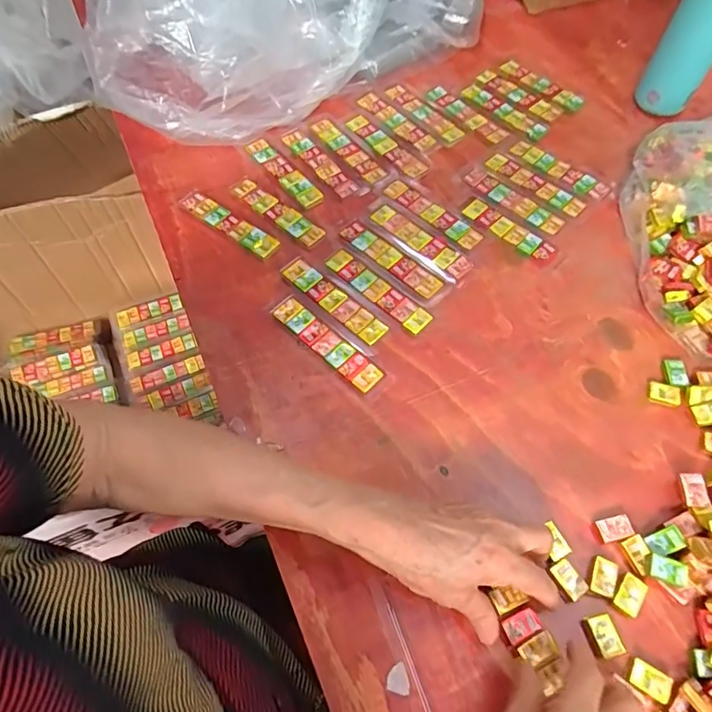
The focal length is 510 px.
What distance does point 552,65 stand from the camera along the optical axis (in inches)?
28.75

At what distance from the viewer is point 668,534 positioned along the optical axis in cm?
37.2

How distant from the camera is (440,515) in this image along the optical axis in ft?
1.09

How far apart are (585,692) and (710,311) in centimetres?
36.3

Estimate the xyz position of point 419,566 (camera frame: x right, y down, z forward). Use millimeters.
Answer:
(40, 131, 314)

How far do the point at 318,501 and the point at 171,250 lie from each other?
32.1 cm

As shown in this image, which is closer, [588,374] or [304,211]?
[588,374]

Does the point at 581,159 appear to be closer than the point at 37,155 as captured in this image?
Yes

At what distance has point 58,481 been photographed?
27.0cm

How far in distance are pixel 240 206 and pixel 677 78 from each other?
0.52m

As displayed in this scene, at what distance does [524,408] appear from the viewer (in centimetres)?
44.0

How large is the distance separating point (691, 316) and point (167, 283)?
0.72 meters

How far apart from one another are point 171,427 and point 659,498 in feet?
1.23

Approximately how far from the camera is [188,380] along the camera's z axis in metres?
0.77

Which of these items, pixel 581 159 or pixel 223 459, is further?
pixel 581 159

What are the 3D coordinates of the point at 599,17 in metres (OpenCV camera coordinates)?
(0.349, -0.485, 0.731)

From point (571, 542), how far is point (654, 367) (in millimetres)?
183

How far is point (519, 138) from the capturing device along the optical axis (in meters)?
0.60

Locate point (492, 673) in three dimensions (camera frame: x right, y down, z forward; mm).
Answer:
(93, 216, 342)

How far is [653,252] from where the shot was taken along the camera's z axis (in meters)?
0.50

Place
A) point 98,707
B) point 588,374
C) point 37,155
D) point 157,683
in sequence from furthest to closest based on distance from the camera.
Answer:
1. point 37,155
2. point 588,374
3. point 157,683
4. point 98,707

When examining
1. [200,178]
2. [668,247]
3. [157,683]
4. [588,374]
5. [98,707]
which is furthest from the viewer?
[200,178]

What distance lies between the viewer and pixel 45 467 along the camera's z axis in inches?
10.30
